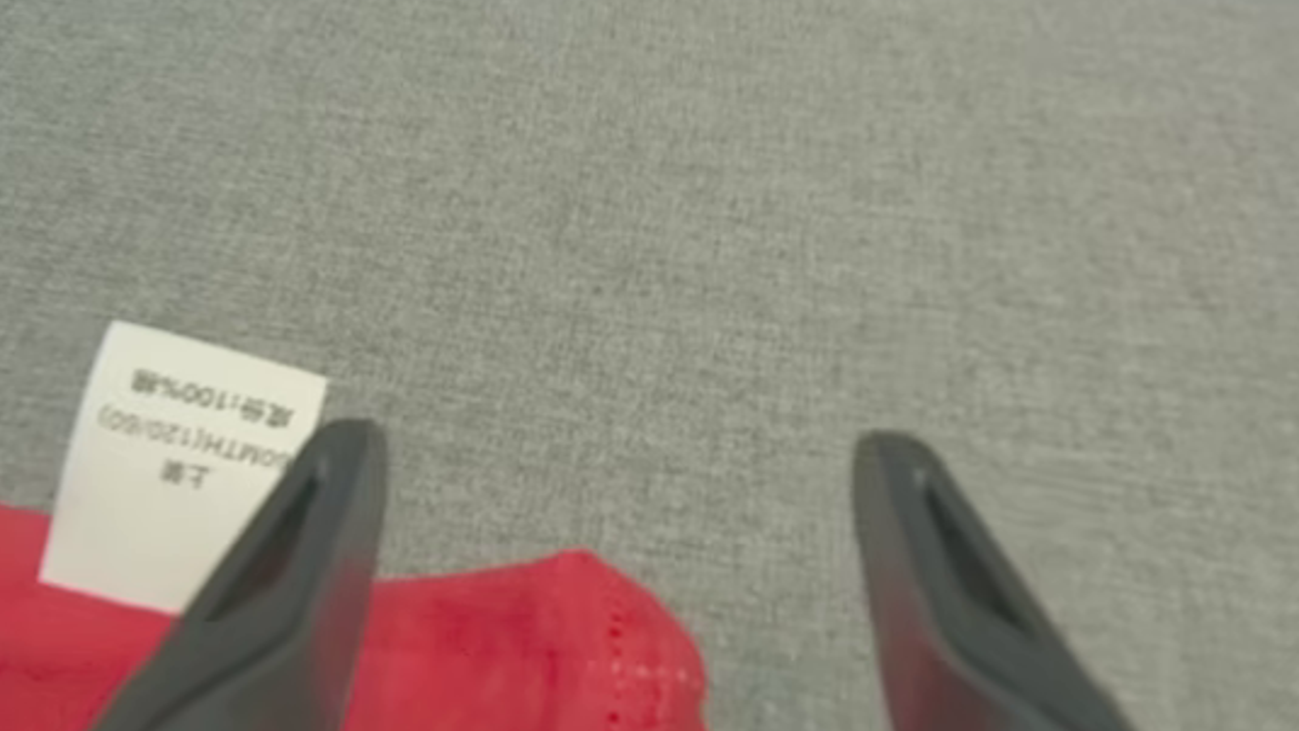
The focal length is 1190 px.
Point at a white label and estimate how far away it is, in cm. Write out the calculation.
Position in the image: (200, 416)
Endpoints: (145, 605), (217, 348)
Size in pixels = sqrt((217 - 145)**2 + (605 - 348)**2) = 267 px
Physical size ~ 3.0 cm
Depth = focal length * physical size / size in pixels = 1190 * 3.0 / 267 = 13.4 cm
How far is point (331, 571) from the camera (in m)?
0.09
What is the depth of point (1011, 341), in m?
0.17
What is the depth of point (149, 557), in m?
0.13
